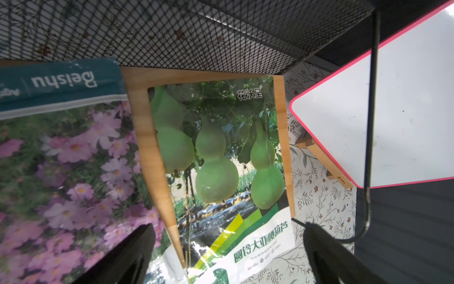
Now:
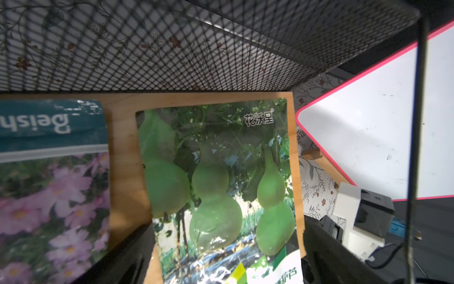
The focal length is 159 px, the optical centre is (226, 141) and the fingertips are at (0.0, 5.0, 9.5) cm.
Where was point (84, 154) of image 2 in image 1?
[111, 102]
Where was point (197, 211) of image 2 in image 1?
[201, 169]
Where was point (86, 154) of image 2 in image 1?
[113, 101]
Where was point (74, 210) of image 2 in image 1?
[113, 144]
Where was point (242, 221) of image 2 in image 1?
[238, 179]
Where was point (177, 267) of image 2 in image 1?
[187, 213]
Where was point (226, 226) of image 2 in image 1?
[225, 182]
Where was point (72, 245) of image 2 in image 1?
[117, 169]
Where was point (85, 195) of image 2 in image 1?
[119, 132]
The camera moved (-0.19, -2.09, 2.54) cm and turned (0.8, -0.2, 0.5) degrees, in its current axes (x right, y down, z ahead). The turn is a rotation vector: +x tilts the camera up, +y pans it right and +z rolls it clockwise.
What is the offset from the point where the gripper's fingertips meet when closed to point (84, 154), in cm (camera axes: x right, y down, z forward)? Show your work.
In image 1: (111, 102)
Lens distortion: small, but non-square pixels can throw off triangulation
Depth ≈ 7.8 cm
Right of the camera = (x - centre x) * depth / focal length = (84 - 226) * 7.8 / 159 = -7.0 cm
Down from the camera = (y - centre y) * depth / focal length = (154 - 141) * 7.8 / 159 = 0.6 cm
Offset = (right, down, depth) - fingertips = (-7.0, 0.6, 7.8) - (0.0, 5.0, 9.5) = (-7.0, -4.4, -1.7) cm
If I closed now, would that point be between the fingertips? no
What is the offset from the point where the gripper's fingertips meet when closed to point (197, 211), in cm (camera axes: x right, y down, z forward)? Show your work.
In image 1: (201, 169)
Lens distortion: small
With the camera's turn undone = (201, 169) rotated by (-0.8, 0.2, -0.5) degrees = (202, 171)
Disparity in y = 171 - 211 = -40 px
Pixels from centre = 171 - 141 = 30 px
Depth = (focal length * move down - pixels from centre * move ahead) / disparity = (159 * (-2.09) - 30 * 2.54) / (-40) = (-332.31 - 76.2) / (-40) = -408.51 / (-40) = 10.2 cm
Right of the camera ≈ -1.8 cm
Down from the camera ≈ 4.2 cm
Offset = (right, down, depth) - fingertips = (-1.8, 4.2, 10.2) - (0.0, 5.0, 9.5) = (-1.8, -0.8, 0.7) cm
If I closed now, would that point be between the fingertips? maybe
